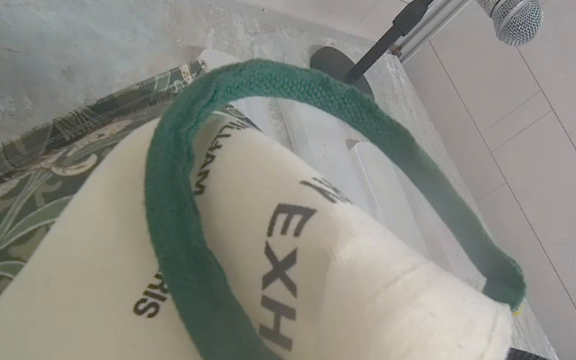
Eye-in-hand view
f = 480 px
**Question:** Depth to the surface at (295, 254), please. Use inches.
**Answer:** 4.4 inches.

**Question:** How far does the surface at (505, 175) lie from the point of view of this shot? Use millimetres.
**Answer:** 843 millimetres.

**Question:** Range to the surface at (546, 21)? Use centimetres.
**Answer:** 79.1 centimetres.

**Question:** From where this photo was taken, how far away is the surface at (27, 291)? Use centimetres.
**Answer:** 12.9 centimetres.

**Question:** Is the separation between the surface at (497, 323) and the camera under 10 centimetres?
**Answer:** Yes.

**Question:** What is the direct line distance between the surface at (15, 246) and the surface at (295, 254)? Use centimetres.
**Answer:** 9.6 centimetres.

